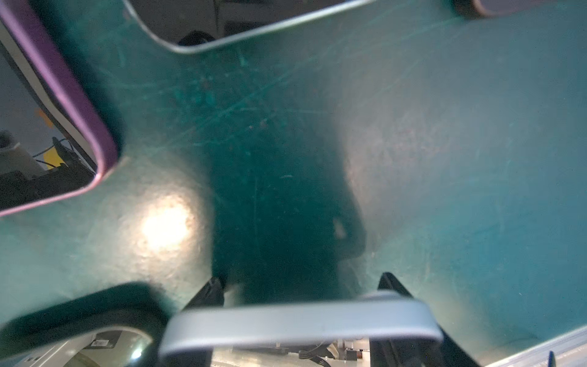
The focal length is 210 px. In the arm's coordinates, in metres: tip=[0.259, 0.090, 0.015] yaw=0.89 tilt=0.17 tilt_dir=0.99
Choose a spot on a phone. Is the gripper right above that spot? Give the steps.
Phone: at (58, 148)
Where the gripper would land: (291, 276)
Offset right in the image ≈ -0.065 m
Offset up in the image ≈ 0.066 m
Image right, in the arm's axes = (cos(yaw), sin(yaw)) = (cos(0.89), sin(0.89)) = (0.629, 0.777)
Image up, in the arm's axes = (-sin(yaw), cos(yaw)) = (-0.777, 0.629)
Move = offset right × image right + offset up × image up = -0.065 × (0.629, 0.777) + 0.066 × (-0.777, 0.629) = (-0.092, -0.009) m
New position = tip + move = (0.259, 0.090) + (-0.092, -0.009) = (0.167, 0.081) m
Distance to move = √((-0.092)² + (-0.009)²) = 0.092 m
Lined up (within 0.02 m)? 0.092 ≥ 0.02, so no
